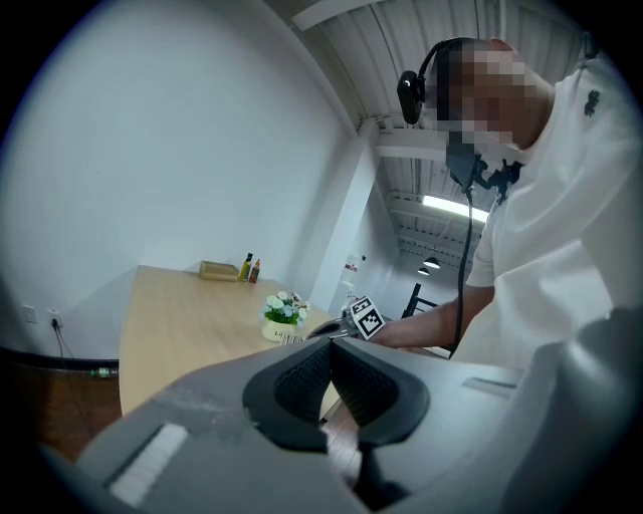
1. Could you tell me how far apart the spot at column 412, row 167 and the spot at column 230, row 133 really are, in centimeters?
~235.1 cm
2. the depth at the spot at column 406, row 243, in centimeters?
Close to 394.9 cm.
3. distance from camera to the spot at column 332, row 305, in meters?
2.003 m from the camera.
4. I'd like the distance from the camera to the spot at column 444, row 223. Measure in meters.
The depth is 2.545 m.
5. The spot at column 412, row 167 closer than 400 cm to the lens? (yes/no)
Yes.
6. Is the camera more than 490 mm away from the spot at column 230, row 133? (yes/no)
Yes.
